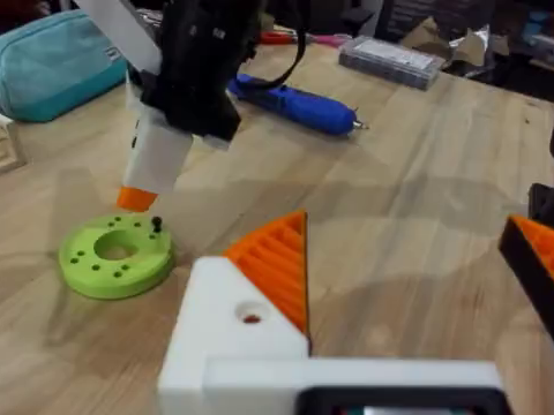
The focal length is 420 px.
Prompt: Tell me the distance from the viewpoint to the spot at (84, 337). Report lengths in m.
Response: 0.314

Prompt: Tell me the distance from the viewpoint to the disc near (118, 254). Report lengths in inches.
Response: 14.9

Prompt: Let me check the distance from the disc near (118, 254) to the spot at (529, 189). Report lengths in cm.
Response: 51.1

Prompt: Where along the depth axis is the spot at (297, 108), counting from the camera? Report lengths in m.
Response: 0.598

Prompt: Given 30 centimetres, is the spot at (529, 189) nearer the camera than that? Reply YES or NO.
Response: NO

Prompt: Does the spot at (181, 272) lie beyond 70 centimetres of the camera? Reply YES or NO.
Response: NO

